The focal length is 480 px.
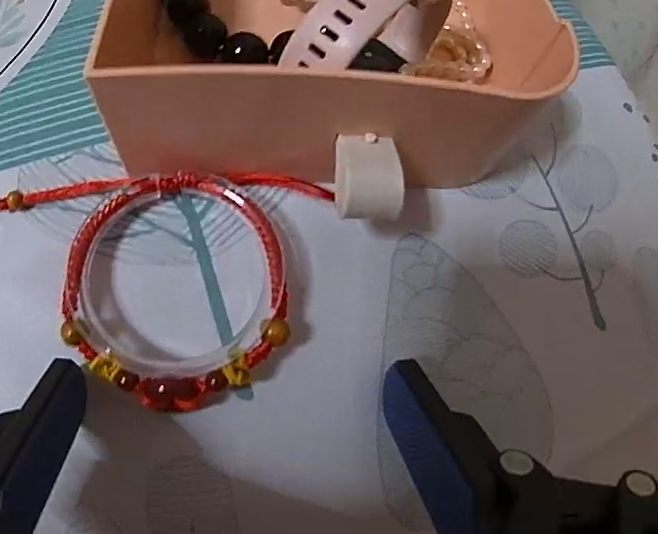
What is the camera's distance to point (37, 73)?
13.8cm

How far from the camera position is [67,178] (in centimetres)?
12.9

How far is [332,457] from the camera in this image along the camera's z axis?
4.78 inches

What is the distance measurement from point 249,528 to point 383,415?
1.84 inches

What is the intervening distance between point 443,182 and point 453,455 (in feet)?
0.293

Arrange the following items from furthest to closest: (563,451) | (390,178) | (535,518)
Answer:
(563,451), (390,178), (535,518)

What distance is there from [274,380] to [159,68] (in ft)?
0.271

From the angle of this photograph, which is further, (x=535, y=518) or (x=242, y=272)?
(x=242, y=272)

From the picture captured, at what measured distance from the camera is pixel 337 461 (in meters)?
0.121

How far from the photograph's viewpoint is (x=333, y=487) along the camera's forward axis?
0.390ft

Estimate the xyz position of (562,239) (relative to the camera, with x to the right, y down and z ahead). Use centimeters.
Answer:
(8.3, -0.8, 15.4)

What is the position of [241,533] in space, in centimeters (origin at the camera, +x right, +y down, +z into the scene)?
(-2.0, 7.1, 11.1)

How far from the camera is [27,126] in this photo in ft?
0.430

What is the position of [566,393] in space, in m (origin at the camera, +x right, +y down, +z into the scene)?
(0.079, 0.041, 0.139)

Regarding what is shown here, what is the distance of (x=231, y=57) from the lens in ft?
0.454

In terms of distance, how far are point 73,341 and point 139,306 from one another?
2.1 cm

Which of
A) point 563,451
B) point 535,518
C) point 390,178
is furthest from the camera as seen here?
point 563,451

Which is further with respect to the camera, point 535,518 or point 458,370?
point 458,370

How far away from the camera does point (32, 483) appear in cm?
7.1

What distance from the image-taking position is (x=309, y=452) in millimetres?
120

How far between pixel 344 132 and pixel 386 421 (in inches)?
3.04

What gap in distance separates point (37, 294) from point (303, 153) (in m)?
0.086
